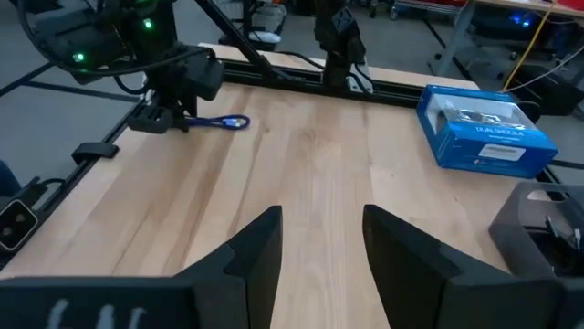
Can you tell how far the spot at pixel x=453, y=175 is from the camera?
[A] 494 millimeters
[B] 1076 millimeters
A
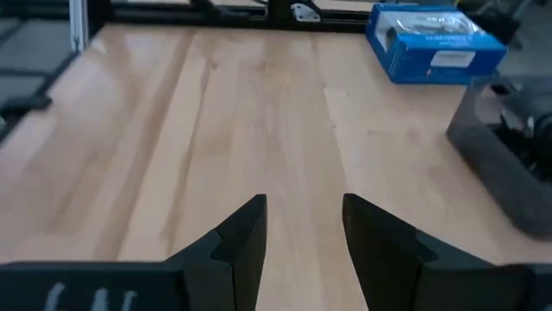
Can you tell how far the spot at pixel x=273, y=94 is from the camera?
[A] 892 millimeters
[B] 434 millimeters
B
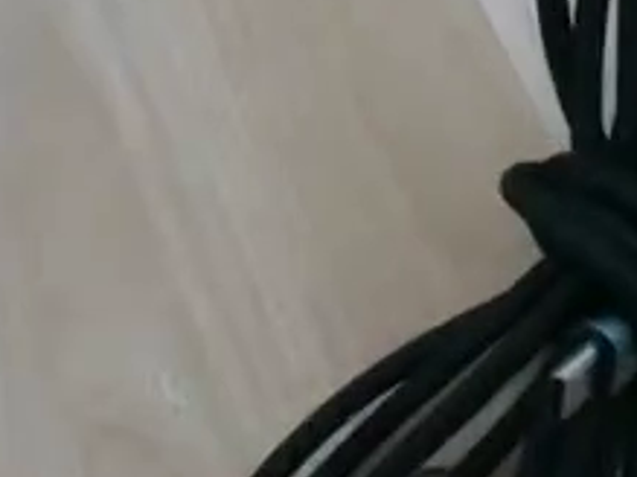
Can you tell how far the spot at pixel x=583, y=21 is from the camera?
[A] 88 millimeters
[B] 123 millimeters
B
